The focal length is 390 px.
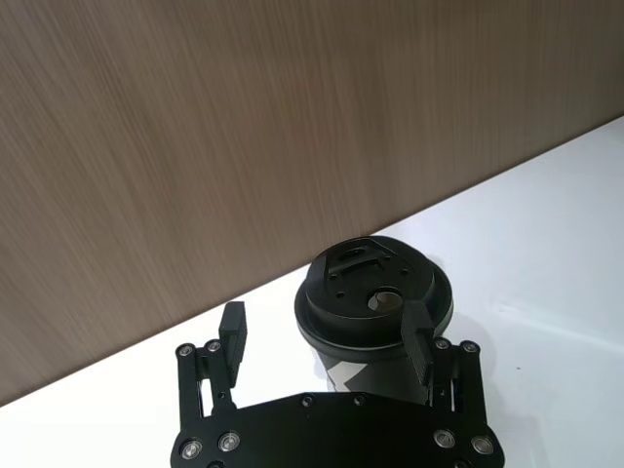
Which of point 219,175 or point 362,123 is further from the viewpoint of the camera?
point 362,123

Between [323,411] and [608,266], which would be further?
[608,266]

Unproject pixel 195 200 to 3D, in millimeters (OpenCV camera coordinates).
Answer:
(-104, -32, 347)

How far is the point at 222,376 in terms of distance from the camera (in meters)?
0.149

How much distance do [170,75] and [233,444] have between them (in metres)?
0.278

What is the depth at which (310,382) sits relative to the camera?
0.294m

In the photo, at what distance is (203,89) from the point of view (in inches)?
12.36

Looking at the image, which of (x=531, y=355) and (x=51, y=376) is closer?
(x=531, y=355)

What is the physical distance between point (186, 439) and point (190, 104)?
0.266 m

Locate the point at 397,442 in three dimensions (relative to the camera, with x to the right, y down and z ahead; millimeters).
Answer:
(25, 59, 110)

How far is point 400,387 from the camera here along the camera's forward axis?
7.74 inches

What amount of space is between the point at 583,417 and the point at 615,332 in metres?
0.081

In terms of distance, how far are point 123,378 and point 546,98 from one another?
1.950ft

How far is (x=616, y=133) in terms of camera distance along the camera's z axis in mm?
564

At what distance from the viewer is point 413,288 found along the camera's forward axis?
0.629ft

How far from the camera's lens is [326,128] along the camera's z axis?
37.7 cm

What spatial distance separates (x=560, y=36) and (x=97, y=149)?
0.540m

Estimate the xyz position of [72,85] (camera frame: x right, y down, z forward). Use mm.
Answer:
(-172, -109, 274)

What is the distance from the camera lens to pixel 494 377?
256 mm

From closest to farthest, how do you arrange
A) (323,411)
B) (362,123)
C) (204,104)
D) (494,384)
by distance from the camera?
(323,411) < (494,384) < (204,104) < (362,123)

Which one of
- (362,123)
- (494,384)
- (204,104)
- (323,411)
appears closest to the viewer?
(323,411)

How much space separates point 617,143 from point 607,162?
0.241 feet

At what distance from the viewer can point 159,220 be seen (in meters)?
0.339
